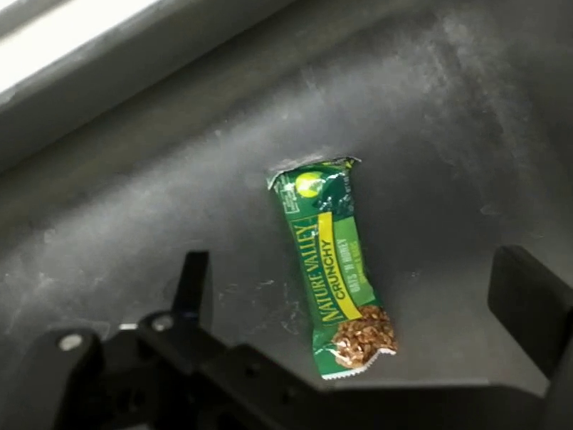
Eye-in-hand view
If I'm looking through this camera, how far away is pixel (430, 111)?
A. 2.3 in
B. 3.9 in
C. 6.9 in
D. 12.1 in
D
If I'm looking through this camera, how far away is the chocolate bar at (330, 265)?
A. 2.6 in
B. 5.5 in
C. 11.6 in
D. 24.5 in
C
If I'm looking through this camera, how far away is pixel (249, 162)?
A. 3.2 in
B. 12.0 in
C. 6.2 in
B
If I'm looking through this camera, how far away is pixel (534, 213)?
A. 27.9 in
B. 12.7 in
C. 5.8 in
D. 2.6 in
B
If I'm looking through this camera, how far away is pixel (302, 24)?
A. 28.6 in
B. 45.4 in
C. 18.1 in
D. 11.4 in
D
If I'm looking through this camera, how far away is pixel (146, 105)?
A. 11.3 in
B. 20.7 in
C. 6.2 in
A
